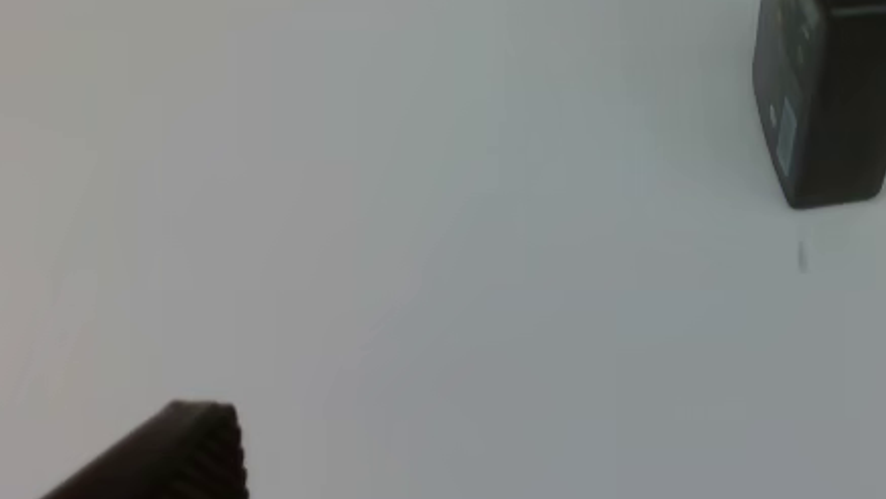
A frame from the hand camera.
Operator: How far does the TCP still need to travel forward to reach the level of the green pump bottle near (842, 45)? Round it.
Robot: 22 cm
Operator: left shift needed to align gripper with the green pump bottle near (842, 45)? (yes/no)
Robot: No
